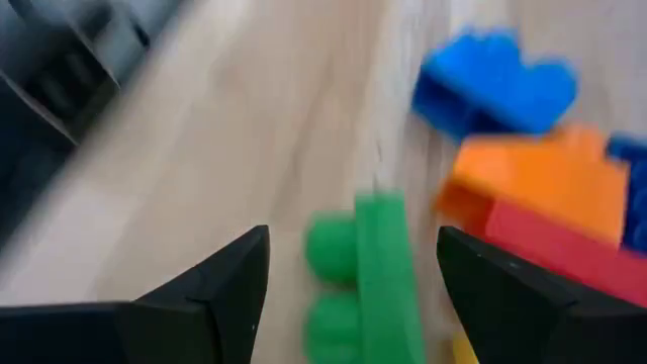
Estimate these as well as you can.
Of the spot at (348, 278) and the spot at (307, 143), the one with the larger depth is the spot at (307, 143).
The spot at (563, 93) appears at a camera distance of 15.0 centimeters.
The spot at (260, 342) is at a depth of 12.7 centimeters.
